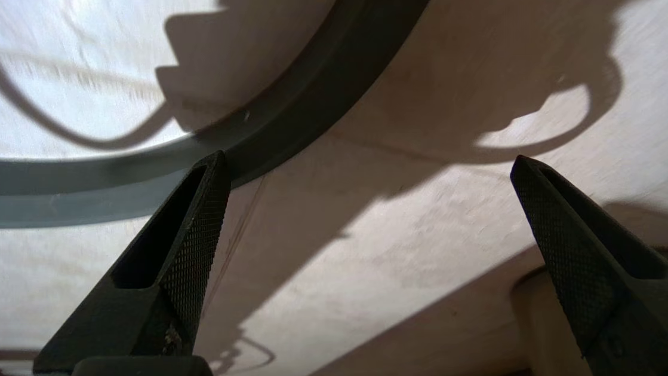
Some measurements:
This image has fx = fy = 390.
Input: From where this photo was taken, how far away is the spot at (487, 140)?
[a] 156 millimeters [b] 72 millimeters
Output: a
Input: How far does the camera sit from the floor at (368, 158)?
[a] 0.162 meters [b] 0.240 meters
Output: a
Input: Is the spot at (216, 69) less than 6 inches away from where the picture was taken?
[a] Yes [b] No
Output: a
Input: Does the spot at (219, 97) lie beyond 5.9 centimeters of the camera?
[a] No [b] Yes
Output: b
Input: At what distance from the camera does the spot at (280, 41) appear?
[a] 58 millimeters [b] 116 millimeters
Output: b
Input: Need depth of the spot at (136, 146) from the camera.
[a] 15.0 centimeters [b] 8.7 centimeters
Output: a
